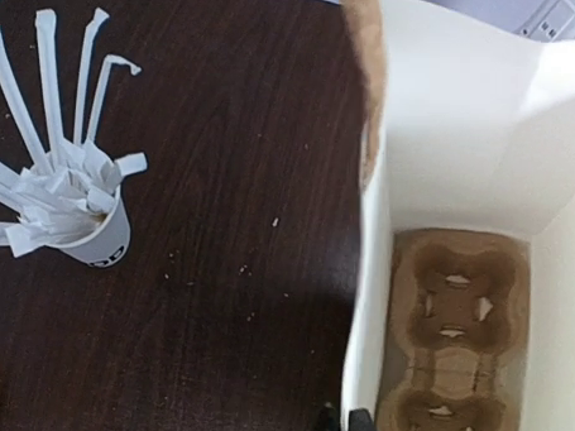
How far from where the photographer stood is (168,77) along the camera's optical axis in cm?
49.4

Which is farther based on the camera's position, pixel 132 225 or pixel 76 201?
pixel 132 225

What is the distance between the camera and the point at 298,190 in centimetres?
46.2

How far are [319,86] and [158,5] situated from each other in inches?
10.40

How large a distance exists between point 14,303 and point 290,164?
33.4cm

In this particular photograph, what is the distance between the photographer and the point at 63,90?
0.466 metres

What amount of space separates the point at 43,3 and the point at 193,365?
551 millimetres

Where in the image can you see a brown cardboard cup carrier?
(449,378)

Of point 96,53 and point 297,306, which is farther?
point 96,53

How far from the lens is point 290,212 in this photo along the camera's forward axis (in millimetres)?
451

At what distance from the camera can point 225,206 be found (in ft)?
1.454

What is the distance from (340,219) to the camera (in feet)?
1.498

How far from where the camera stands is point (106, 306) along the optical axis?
387 millimetres

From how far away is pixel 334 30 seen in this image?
22.27 inches

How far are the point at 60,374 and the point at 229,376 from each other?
168 mm

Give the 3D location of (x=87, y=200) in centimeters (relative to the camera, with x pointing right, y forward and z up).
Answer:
(-10.0, 19.8, 0.7)

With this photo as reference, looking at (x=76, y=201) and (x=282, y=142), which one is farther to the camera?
(x=282, y=142)

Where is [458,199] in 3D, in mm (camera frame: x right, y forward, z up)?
(106, 251, 10)
